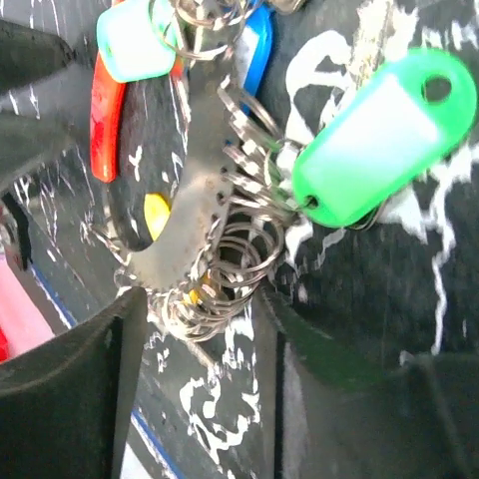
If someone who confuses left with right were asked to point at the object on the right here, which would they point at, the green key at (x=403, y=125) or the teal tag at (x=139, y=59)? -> The teal tag.
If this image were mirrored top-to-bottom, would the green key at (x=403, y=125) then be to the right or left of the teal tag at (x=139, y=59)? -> Right.
